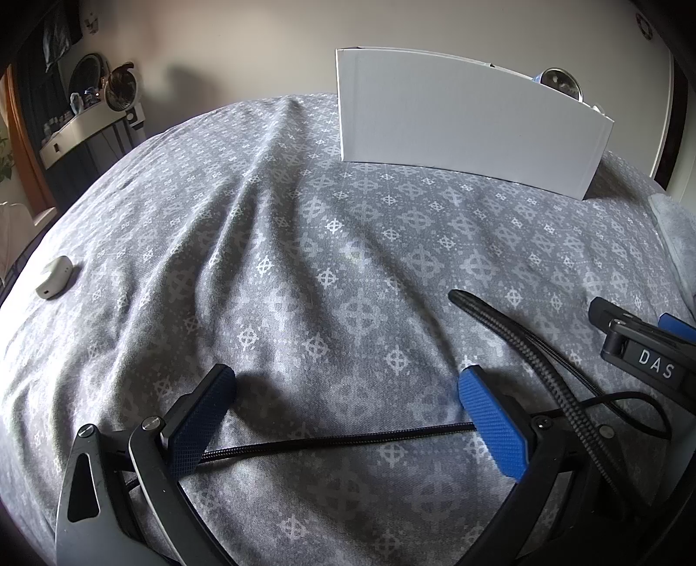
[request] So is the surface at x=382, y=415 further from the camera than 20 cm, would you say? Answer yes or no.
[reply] No.
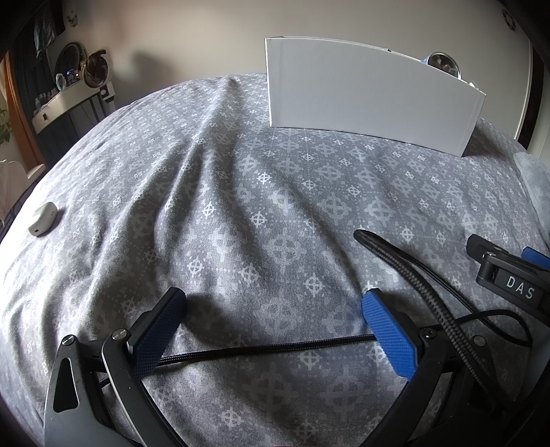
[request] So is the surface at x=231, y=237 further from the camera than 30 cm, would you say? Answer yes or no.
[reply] No.
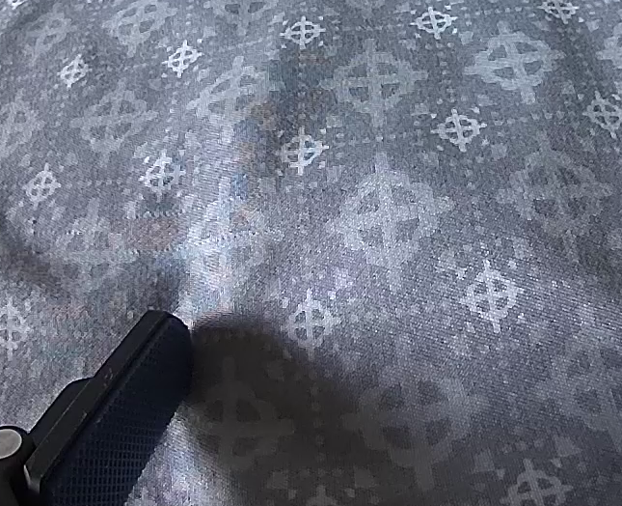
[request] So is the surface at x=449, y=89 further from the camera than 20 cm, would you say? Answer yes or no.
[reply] No.
